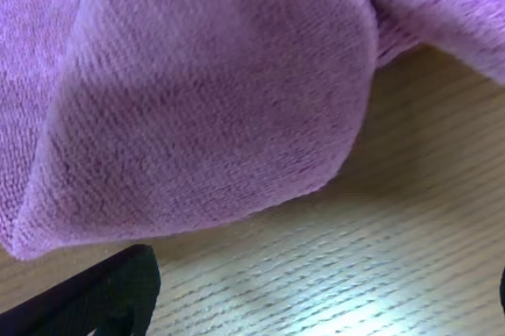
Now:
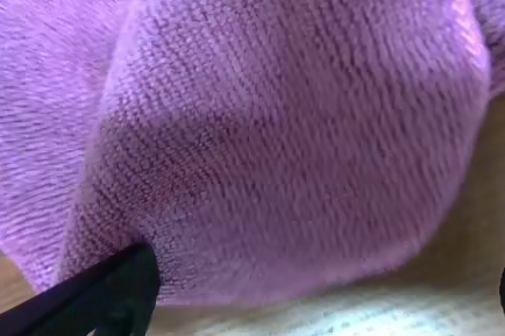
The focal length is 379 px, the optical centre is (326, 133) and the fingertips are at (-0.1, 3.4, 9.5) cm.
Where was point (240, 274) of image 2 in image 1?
[193, 216]
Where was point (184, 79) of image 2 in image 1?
[130, 43]
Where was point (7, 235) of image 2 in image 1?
out of view
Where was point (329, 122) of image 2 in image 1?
[257, 73]
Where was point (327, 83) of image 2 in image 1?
[253, 39]
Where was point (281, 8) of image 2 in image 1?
out of view
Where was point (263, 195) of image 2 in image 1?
[206, 148]
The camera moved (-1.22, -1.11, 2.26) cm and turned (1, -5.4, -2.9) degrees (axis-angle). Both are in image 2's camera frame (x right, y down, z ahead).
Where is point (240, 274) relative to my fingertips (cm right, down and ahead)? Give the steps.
Same point in image 1: (193, 216)
Lens distortion: small
With the camera's turn undone = (193, 216) rotated by (-1, 5.4, 2.9) degrees = (227, 215)
Parallax in y = 215 - 274 = -59 px
Pixels from centre = 215 - 133 = 82 px
Depth = (focal length * move down - pixels from centre * move ahead) / parallax = (379 * (-1.11) - 82 * 2.26) / (-59) = (-420.69 - 185.32) / (-59) = -606.01 / (-59) = 10.3 cm
Right of the camera = (x - centre x) * depth / focal length = (240 - 326) * 10.3 / 379 = -2.3 cm
Down from the camera = (y - centre y) * depth / focal length = (274 - 133) * 10.3 / 379 = 3.8 cm
From the fingertips = (right, down, depth) - fingertips = (-2.3, 3.8, 10.3) - (-0.1, 3.4, 9.5) = (-2.2, 0.4, 0.8) cm
Between the fingers? maybe
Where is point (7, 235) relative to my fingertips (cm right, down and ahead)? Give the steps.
Same point in image 1: out of view, so can't triangulate
Depth ≈ 10.2 cm
Right of the camera = (x - centre x) * depth / focal length = (7 - 326) * 10.2 / 379 = -8.6 cm
Down from the camera = (y - centre y) * depth / focal length = (235 - 133) * 10.2 / 379 = 2.7 cm
From the fingertips = (right, down, depth) - fingertips = (-8.6, 2.7, 10.2) - (-0.1, 3.4, 9.5) = (-8.5, -0.7, 0.7) cm
Between the fingers? no
